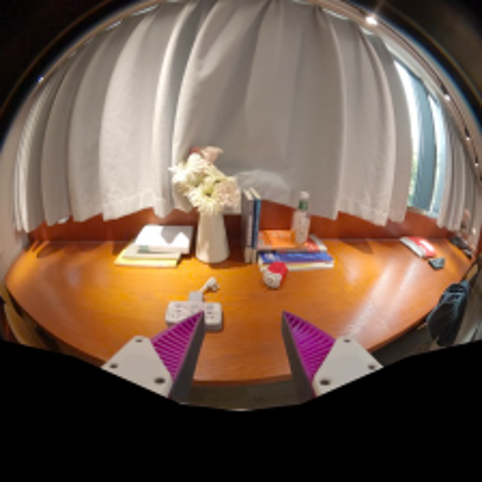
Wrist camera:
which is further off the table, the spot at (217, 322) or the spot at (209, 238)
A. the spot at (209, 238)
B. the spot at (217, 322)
A

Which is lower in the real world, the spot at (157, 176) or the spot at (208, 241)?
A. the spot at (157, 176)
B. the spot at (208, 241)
B

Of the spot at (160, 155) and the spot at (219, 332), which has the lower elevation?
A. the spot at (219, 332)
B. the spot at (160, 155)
A

